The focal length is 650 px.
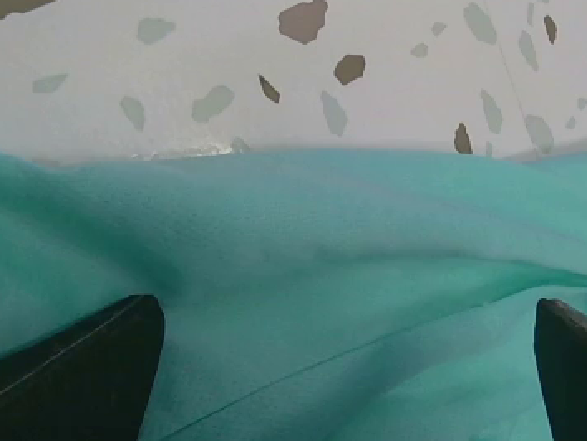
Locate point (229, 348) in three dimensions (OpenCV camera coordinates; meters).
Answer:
(-0.015, 0.031, 0.162)

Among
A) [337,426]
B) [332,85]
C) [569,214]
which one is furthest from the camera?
[569,214]

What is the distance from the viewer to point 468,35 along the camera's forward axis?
0.234m

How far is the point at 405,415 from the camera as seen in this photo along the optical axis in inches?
7.26

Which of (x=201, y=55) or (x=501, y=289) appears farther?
(x=501, y=289)

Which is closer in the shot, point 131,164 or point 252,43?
point 131,164

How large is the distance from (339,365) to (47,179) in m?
0.086

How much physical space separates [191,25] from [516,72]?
136 mm

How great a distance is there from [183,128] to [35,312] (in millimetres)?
57

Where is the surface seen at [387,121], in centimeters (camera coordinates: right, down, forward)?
(3.0, -3.2, 20.7)

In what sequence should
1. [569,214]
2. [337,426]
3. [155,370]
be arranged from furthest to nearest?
[569,214] > [337,426] > [155,370]

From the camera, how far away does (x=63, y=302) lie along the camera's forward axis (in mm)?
146

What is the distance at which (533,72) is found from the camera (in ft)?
0.829

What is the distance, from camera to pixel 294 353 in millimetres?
169

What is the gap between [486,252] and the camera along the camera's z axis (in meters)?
0.198

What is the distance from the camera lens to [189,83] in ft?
0.568

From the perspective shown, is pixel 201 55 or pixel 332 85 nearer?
pixel 201 55

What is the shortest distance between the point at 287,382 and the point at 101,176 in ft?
0.222

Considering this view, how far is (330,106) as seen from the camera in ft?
0.644

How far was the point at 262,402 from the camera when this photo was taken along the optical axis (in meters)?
0.163

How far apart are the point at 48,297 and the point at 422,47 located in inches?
5.68

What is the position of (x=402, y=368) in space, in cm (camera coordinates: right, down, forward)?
(3.2, 4.3, 18.6)

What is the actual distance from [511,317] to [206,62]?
124 millimetres
